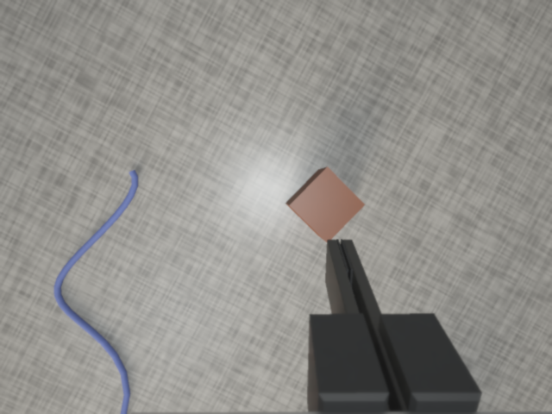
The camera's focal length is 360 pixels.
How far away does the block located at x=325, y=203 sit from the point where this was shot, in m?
Somewhere near 0.211 m.
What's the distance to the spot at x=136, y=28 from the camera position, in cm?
Close to 23.0 cm.
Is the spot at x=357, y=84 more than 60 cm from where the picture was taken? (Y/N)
N
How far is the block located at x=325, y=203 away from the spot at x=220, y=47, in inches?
Just about 4.8 in.
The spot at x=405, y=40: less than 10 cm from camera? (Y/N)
N
